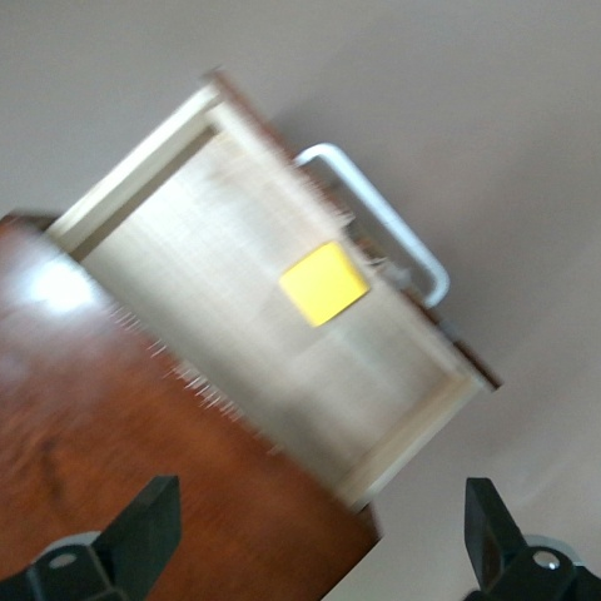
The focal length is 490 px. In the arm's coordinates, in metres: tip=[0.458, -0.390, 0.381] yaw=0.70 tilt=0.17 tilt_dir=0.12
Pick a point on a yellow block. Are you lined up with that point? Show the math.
Yellow block: pixel (323, 282)
Where the gripper would land: (298, 322)
Gap right in the picture ~ 0.020 m
Gap up in the picture ~ 0.041 m
Picture right, in the arm's axes = (cos(yaw), sin(yaw)) = (cos(0.70), sin(0.70)) = (0.765, 0.644)
Picture up, in the arm's axes = (-sin(yaw), cos(yaw)) = (-0.644, 0.765)
Move = gap right * picture right + gap up * picture up = 0.020 * (0.765, 0.644) + 0.041 * (-0.644, 0.765) = (-0.011, 0.044) m
Target = tip + move = (0.458, -0.390) + (-0.011, 0.044) = (0.447, -0.346) m
Length of the move = sqrt((-0.011)**2 + 0.044**2) = 0.045 m
Lined up (within 0.02 m)? 0.045 >= 0.02, so no
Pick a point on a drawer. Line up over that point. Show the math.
Drawer: pixel (198, 226)
Where the gripper would land: (298, 322)
Gap right in the picture ~ -0.079 m
Gap up in the picture ~ 0.086 m
Picture right, in the arm's axes = (cos(yaw), sin(yaw)) = (cos(0.70), sin(0.70)) = (0.765, 0.644)
Picture up, in the arm's axes = (-sin(yaw), cos(yaw)) = (-0.644, 0.765)
Move = gap right * picture right + gap up * picture up = -0.079 * (0.765, 0.644) + 0.086 * (-0.644, 0.765) = (-0.116, 0.015) m
Target = tip + move = (0.458, -0.390) + (-0.116, 0.015) = (0.342, -0.375) m
Length of the move = sqrt((-0.116)**2 + 0.015**2) = 0.117 m
Already lined up (within 0.02 m)? 0.117 >= 0.02, so no
